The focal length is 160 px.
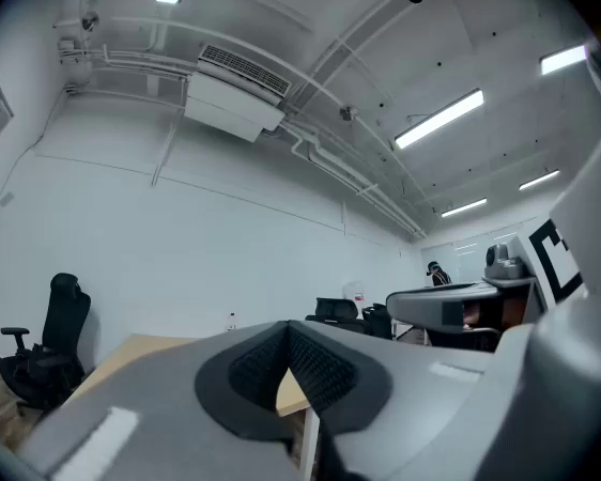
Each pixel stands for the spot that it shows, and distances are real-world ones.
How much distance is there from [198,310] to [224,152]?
5.634 ft

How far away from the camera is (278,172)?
2108 millimetres

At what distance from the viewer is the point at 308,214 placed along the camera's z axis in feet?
7.476

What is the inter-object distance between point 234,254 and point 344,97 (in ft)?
8.871

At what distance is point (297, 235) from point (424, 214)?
5.483 metres

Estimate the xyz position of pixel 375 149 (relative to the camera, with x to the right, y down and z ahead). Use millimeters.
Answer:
(1612, -1937, 3014)

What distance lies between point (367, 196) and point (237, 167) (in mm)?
2251

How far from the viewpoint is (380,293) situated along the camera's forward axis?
10.306 feet

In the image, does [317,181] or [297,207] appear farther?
[317,181]

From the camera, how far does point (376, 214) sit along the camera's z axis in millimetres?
3929

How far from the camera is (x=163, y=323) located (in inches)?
36.83

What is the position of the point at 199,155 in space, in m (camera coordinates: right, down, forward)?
(-1.081, -0.932, 1.443)

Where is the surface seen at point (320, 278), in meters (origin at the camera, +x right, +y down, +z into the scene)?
(0.269, 0.512, 2.130)

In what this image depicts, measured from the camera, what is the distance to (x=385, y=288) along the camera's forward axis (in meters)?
3.356

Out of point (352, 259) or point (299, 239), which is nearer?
point (299, 239)

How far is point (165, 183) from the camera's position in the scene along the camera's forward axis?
1169mm

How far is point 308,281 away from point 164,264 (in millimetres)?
1561

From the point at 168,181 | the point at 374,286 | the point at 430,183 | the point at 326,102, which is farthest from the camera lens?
the point at 430,183

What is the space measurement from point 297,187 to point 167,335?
7.464 feet

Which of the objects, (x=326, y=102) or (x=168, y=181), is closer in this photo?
(x=168, y=181)

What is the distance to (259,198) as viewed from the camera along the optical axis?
1809mm

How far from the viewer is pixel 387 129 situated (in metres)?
2.412

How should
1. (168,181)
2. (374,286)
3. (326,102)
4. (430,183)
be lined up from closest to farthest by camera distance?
(168,181), (326,102), (374,286), (430,183)
